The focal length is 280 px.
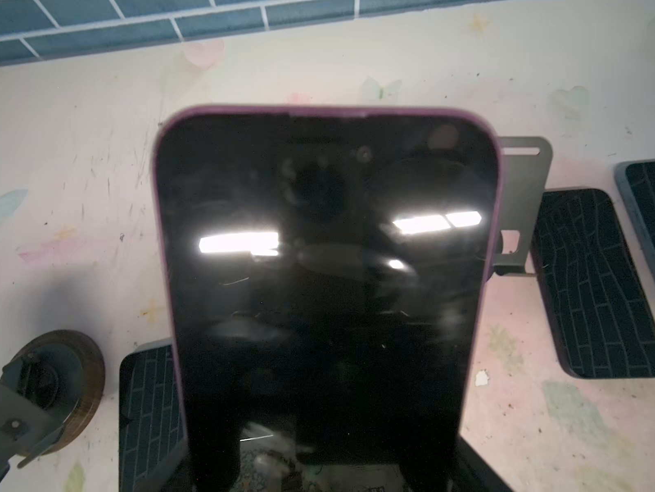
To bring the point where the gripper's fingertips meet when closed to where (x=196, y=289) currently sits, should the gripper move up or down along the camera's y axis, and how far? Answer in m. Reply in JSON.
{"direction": "up", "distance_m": 0.049}

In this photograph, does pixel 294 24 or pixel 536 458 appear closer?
pixel 536 458

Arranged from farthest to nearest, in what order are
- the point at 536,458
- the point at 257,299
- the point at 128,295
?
the point at 128,295 → the point at 536,458 → the point at 257,299

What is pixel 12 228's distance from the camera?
288 mm

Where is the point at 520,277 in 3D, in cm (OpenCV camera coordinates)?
(16.6, 2.6, 24.2)

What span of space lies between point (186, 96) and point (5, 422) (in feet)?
1.081

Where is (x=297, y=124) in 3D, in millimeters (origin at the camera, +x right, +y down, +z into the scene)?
(-6, -22, 55)

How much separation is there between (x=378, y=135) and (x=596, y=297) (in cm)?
27.5

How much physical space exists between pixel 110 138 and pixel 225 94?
0.142 m

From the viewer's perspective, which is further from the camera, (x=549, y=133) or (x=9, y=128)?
(x=9, y=128)

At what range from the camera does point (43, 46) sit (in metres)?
0.409

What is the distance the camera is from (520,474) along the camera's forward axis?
0.188 metres

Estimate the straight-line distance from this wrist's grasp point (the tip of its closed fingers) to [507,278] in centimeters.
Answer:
22.2

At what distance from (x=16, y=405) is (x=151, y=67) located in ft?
1.205

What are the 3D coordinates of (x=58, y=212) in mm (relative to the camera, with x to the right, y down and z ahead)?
(-291, -34, 293)

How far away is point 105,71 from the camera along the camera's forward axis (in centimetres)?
36.8

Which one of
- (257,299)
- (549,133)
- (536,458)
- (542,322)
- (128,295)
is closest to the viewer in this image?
(257,299)

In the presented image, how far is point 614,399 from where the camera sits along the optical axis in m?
0.205

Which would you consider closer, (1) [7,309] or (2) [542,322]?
(2) [542,322]

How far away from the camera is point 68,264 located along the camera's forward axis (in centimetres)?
26.9

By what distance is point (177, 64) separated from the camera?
1.192 feet

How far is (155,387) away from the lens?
8.52 inches

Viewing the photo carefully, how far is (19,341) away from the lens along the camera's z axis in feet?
0.799

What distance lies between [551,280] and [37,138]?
56.6cm

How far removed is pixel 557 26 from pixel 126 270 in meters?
0.533

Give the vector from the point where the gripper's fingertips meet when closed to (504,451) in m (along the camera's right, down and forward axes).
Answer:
(0.133, 0.081, 0.105)

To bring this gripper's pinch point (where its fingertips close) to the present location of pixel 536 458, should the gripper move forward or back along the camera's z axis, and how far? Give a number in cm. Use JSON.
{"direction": "forward", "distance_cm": 10.2}
